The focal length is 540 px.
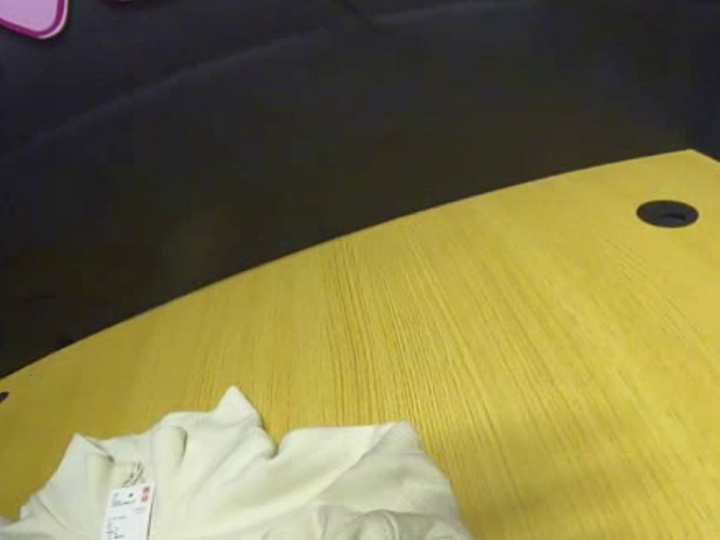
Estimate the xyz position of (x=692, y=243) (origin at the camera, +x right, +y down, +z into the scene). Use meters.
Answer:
(0.255, -0.040, 0.353)

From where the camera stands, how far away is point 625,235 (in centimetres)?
39.0

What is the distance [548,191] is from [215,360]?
36.0 centimetres

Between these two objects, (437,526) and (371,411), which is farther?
(371,411)

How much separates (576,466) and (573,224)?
0.270 metres

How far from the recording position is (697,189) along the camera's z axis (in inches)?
16.94

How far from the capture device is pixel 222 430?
311 mm

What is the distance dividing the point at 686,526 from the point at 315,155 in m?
0.430

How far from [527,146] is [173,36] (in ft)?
1.125

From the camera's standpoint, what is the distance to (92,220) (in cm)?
46.9

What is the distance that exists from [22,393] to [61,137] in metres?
0.333

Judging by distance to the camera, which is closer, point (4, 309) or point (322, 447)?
point (322, 447)

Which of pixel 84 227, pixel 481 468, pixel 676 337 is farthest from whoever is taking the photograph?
pixel 84 227

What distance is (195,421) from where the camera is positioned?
331 mm

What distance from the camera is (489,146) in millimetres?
499

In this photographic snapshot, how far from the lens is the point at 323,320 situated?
1.360 ft

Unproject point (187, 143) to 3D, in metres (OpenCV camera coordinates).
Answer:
(-0.148, -0.135, 0.443)

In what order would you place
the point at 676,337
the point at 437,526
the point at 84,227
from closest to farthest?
the point at 437,526 < the point at 676,337 < the point at 84,227

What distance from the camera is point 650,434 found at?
221mm

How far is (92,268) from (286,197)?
0.713 ft

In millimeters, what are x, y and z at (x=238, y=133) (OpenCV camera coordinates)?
(-104, -142, 448)

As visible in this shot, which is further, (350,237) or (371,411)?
(350,237)

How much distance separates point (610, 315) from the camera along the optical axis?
0.312 metres
